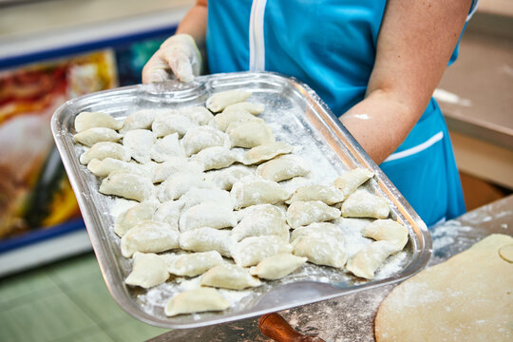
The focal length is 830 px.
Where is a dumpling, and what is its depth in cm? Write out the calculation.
Location: (196, 302)
Opposite edges: (165, 306), (227, 300)
Size in pixels = √((227 − 165)² + (306 − 300)²) = 62 px
Actual size ≈ 6.3 cm
Depth = focal length × actual size / size in pixels = 830 × 6.3 / 62 = 84.3 cm
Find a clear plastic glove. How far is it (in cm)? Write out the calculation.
Location: (174, 61)
Opposite edges: (142, 77), (197, 48)
Size in pixels = √((197 − 142)² + (77 − 48)²) = 62 px
Actual size ≈ 9.2 cm
Depth = focal length × actual size / size in pixels = 830 × 9.2 / 62 = 123.2 cm
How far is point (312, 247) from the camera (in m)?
0.901
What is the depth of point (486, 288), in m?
1.052
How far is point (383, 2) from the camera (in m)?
1.078
